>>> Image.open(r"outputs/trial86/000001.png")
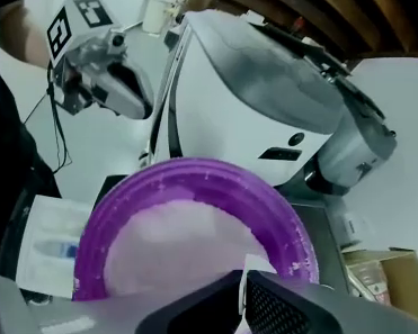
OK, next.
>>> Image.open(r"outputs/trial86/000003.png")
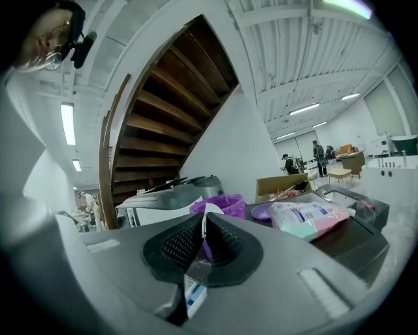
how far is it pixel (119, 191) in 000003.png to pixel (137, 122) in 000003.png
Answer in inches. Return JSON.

{"estimate_in": 42.5}

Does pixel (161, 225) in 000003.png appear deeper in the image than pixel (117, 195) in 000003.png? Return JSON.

{"estimate": false}

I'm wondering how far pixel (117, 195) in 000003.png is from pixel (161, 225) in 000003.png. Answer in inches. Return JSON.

{"estimate_in": 73.7}

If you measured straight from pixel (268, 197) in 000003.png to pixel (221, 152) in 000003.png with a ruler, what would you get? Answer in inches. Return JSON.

{"estimate_in": 40.3}

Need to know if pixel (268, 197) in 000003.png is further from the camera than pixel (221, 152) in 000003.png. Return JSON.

{"estimate": false}

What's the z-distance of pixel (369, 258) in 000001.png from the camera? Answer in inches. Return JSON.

{"estimate_in": 16.3}

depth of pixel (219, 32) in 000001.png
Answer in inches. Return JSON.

{"estimate_in": 14.1}

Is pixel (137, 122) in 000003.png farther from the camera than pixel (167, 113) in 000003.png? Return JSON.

{"estimate": false}

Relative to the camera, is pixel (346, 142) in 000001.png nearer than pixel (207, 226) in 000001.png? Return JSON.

{"estimate": false}

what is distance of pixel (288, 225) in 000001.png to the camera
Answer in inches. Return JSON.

{"estimate_in": 5.3}

